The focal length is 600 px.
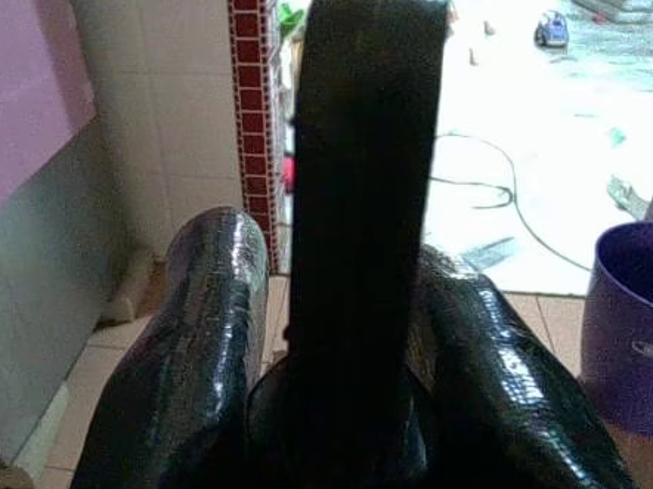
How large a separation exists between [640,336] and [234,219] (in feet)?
3.363

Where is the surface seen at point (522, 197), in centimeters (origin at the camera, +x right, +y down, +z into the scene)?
(55.9, -13.8, 177.0)

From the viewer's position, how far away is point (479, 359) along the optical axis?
0.218ft

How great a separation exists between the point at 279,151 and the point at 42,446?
2.477 feet

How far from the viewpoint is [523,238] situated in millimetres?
1609

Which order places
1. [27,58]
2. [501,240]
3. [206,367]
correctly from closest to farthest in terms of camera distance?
1. [206,367]
2. [27,58]
3. [501,240]

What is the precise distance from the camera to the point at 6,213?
0.881m

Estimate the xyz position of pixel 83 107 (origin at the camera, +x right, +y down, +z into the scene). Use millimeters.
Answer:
(-465, -263, 1105)

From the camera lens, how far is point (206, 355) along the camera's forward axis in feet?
0.207

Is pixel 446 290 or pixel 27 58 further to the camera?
pixel 27 58

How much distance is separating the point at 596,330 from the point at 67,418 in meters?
0.961

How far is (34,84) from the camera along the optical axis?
0.930 m

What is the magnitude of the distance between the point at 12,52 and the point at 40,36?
0.089 meters

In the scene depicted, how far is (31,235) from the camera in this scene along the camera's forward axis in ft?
3.117

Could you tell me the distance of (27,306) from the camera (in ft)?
3.121

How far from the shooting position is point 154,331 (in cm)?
7.0

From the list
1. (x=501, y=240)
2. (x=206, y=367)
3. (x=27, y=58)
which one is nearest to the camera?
(x=206, y=367)

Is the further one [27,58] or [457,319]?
[27,58]

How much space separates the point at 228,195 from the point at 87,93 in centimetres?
38.7

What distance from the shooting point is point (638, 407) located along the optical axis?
1.074 meters

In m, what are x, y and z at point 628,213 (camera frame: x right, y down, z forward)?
(0.815, -0.086, 1.688)
